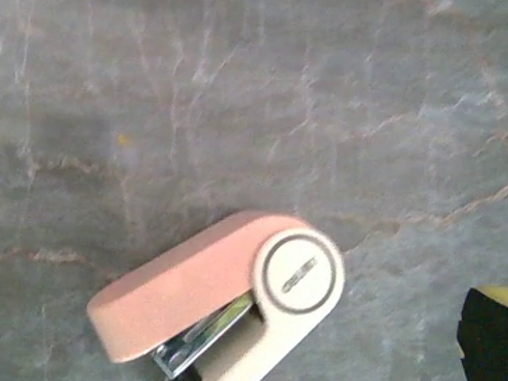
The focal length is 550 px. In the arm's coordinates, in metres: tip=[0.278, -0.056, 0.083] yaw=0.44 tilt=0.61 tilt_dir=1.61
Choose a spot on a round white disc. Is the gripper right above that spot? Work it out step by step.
Round white disc: pixel (300, 269)
Spot straight below the gripper: (123, 255)
Error right in the picture ≈ 0.043 m
Error up in the picture ≈ -0.002 m
Picture right, in the arm's axes = (cos(yaw), sin(yaw)) = (cos(0.44), sin(0.44)) = (0.905, 0.426)
Picture up, in the arm's axes = (-sin(yaw), cos(yaw)) = (-0.426, 0.905)
Move = error right * picture right + error up * picture up = 0.043 * (0.905, 0.426) + (-0.002) * (-0.426, 0.905) = (0.040, 0.017) m
Goal = tip + move = (0.278, -0.056) + (0.040, 0.017) = (0.318, -0.039) m
Length of the move = sqrt(0.040^2 + 0.017^2) = 0.043 m
Lined up (within 0.02 m)? 0.043 >= 0.02, so no
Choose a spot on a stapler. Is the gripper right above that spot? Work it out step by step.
Stapler: pixel (221, 324)
Spot straight below the gripper: (123, 255)
Error right in the picture ≈ 0.023 m
Error up in the picture ≈ -0.016 m
Picture right, in the arm's axes = (cos(yaw), sin(yaw)) = (cos(0.44), sin(0.44)) = (0.905, 0.426)
Picture up, in the arm's axes = (-sin(yaw), cos(yaw)) = (-0.426, 0.905)
Move = error right * picture right + error up * picture up = 0.023 * (0.905, 0.426) + (-0.016) * (-0.426, 0.905) = (0.028, -0.005) m
Goal = tip + move = (0.278, -0.056) + (0.028, -0.005) = (0.306, -0.061) m
Length of the move = sqrt(0.028^2 + (-0.005)^2) = 0.028 m
Lined up (within 0.02 m)? 0.028 >= 0.02, so no
